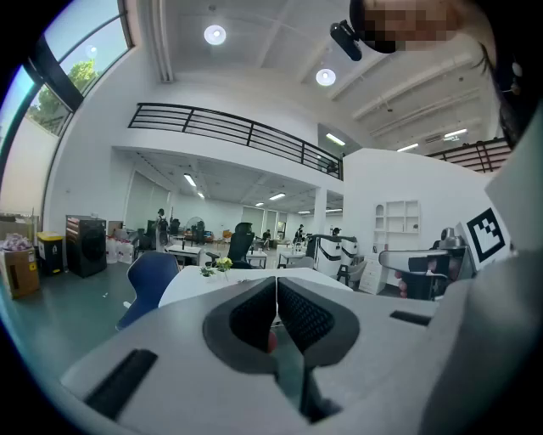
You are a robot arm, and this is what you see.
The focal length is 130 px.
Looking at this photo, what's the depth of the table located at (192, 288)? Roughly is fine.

0.6 m.

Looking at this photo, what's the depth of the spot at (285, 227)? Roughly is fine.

5.7 m.

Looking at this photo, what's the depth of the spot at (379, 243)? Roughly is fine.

2.3 m.

